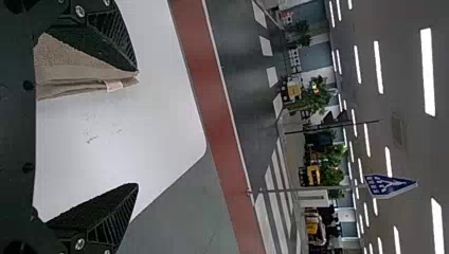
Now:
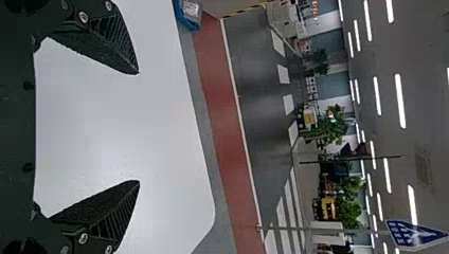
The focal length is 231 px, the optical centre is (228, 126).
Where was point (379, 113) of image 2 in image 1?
[359, 82]
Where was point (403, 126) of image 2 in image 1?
[381, 92]
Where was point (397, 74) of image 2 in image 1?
[376, 41]
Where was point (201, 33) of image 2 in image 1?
[180, 2]
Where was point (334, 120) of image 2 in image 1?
[317, 90]
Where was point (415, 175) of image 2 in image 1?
[391, 137]
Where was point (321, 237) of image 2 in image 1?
[308, 201]
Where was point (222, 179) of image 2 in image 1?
[211, 148]
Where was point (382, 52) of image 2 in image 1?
[362, 20]
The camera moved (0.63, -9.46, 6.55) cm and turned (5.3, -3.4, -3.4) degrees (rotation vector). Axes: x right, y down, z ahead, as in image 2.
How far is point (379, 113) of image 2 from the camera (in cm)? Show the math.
Match in image 1: (359, 82)
Lens distortion: small
With the camera's turn undone = (359, 82) rotated by (-5.3, 3.4, 3.4) degrees = (378, 111)
Shift in y = 111 - 113 = -2 px, too small to triangulate
Depth by eye: about 753.2 cm
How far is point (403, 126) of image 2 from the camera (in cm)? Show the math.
Match in image 1: (381, 92)
Lens distortion: small
With the camera's turn undone = (381, 92) rotated by (-5.3, 3.4, 3.4) degrees = (401, 122)
Shift in y = 122 - 126 = -4 px, too small to triangulate
Depth by eye: about 529.7 cm
